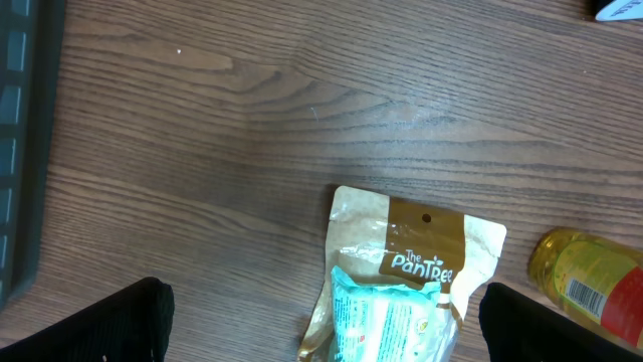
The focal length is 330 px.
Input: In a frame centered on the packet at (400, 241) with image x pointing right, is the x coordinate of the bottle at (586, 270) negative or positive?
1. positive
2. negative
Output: 1. positive
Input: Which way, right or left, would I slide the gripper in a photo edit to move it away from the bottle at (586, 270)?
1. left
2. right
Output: 1. left
